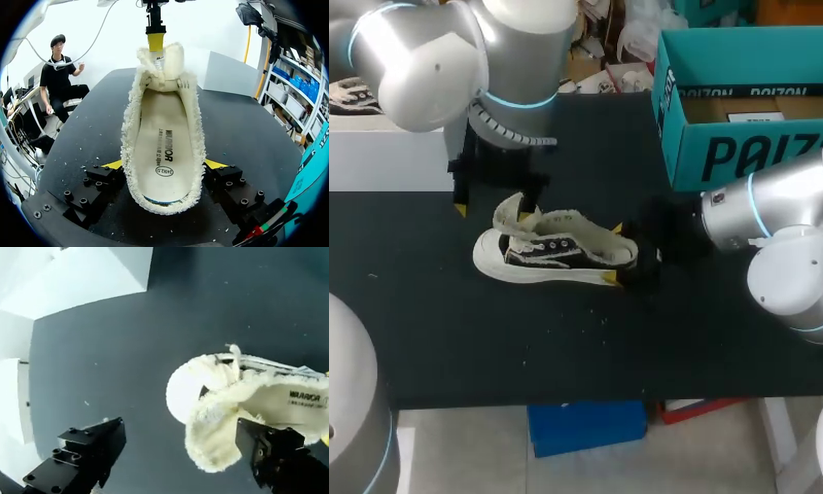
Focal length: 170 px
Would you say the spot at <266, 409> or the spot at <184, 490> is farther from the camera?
the spot at <184, 490>
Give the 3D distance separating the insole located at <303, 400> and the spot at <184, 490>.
232 millimeters
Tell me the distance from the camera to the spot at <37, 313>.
335 millimeters
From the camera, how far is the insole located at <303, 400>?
170 millimeters
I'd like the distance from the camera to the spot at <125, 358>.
275 millimeters
